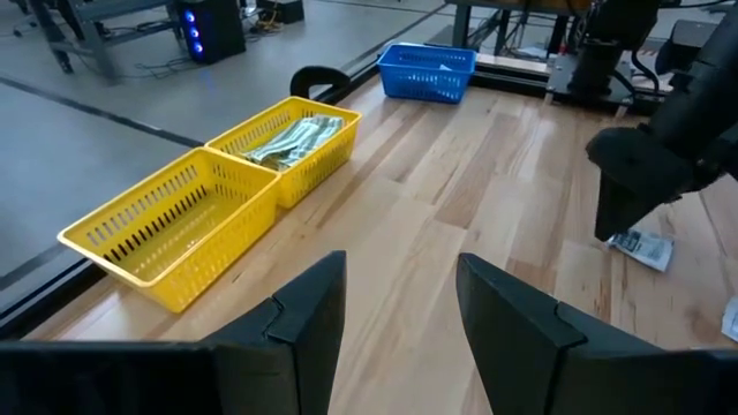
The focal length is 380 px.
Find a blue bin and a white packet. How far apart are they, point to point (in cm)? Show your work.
Blue bin: at (427, 73), depth ~ 59.1 cm
White packet: at (649, 248), depth ~ 35.9 cm
Offset across the image ~ 31.3 cm
Depth offset = 59.1 - 35.9 = 23.2 cm
Distance = sqrt(offset across the image**2 + depth offset**2) = sqrt(31.3**2 + 23.2**2) = 39.0 cm
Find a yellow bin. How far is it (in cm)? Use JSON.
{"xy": [173, 231], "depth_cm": 37.6}
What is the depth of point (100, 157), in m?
2.086
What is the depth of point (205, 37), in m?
3.172
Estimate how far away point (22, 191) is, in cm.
183.5
